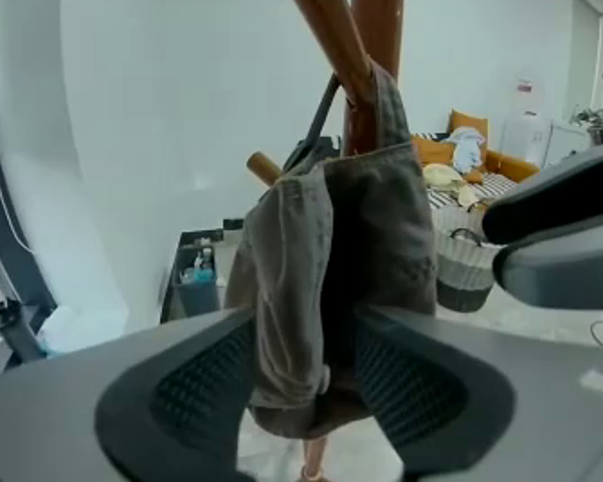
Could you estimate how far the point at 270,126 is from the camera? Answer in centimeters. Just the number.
161.9
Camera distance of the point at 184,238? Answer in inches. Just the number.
69.7
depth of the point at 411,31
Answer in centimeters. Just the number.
146.8
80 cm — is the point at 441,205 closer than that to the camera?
Nope
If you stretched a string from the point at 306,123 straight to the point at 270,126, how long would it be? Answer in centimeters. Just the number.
24.4
